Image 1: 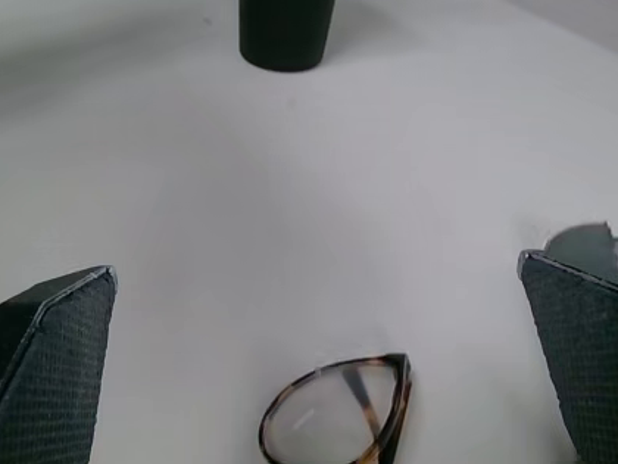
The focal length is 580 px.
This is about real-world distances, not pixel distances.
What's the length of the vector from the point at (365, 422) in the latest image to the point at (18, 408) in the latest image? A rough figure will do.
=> Around 0.15 m, point to point.
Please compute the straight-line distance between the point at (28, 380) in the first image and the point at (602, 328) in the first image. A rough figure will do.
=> It comes to 0.07 m.
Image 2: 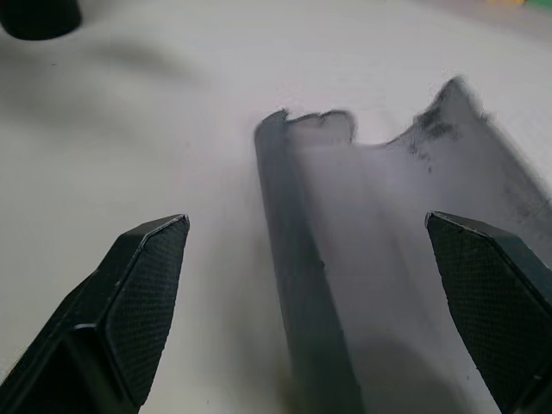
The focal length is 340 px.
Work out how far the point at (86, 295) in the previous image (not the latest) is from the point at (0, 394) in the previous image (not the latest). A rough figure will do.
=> 0.03 m
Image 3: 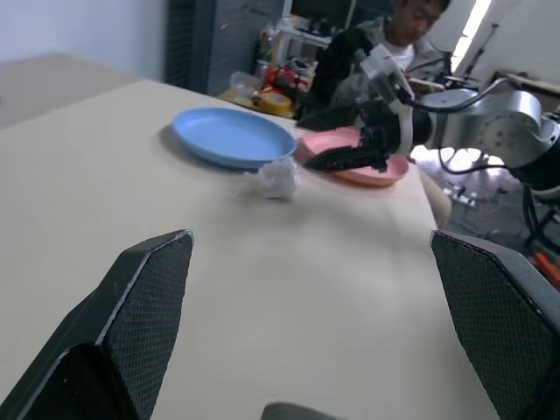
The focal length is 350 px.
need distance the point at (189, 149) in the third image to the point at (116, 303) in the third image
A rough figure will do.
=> Around 0.45 m, point to point.
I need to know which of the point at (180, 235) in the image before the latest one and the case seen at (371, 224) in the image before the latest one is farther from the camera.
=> The more distant is the case seen at (371, 224) in the image before the latest one.
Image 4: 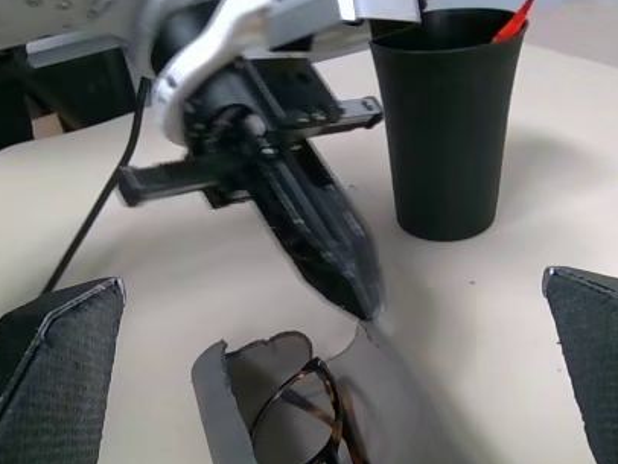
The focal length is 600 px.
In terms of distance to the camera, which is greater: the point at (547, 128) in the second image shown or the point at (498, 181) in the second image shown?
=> My answer is the point at (547, 128) in the second image shown.
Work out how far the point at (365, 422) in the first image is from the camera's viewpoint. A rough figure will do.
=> Close to 0.20 m.
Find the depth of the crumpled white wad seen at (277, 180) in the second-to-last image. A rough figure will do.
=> The crumpled white wad seen at (277, 180) in the second-to-last image sits about 0.45 m away.
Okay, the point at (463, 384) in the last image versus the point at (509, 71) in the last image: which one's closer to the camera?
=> The point at (463, 384) in the last image, by the look of it.
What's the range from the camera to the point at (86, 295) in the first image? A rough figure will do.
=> Estimated at 0.08 m.
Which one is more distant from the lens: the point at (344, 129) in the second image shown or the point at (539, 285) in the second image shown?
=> I'd go with the point at (344, 129) in the second image shown.
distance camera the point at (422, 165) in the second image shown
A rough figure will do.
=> Depth: 0.20 m.
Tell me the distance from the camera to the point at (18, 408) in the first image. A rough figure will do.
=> About 0.06 m.
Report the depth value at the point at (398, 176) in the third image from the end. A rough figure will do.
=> Maybe 0.19 m.
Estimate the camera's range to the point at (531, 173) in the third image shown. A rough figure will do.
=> Roughly 0.38 m from the viewpoint.
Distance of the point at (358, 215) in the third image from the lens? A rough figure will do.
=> That's 0.46 m.
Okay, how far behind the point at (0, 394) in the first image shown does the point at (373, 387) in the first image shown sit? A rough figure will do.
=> Estimated 0.15 m.
